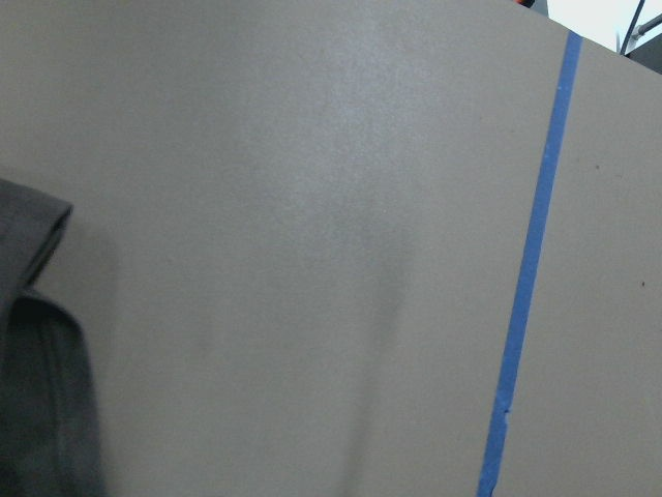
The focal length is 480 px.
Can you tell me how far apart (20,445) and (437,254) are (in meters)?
0.20

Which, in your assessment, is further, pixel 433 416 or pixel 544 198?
pixel 544 198

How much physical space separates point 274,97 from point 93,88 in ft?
0.27

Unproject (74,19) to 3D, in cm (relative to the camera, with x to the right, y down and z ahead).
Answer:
(-11.7, -10.4, 21.7)

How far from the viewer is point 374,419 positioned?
0.23 m

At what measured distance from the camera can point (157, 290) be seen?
0.21 metres

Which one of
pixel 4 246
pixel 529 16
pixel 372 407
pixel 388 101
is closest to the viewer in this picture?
pixel 4 246

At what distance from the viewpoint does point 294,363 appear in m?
0.22

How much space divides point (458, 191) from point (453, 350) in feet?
0.28

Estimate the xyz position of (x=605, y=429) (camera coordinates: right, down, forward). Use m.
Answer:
(0.151, 0.101, 0.264)

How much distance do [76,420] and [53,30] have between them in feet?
0.56

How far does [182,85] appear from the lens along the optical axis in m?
0.23

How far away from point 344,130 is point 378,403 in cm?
13.7

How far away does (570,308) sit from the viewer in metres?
0.27

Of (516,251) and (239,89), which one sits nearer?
(239,89)

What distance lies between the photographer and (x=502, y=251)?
261mm

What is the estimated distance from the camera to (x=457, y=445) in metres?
0.24

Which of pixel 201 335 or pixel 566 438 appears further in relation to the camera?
pixel 566 438

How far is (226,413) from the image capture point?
21.2 centimetres

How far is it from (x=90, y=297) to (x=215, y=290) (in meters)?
0.05

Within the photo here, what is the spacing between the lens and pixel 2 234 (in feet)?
0.63

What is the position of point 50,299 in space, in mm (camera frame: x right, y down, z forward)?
(-116, 22, 197)

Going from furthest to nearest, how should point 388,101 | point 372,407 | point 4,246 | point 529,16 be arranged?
point 529,16 > point 388,101 > point 372,407 > point 4,246
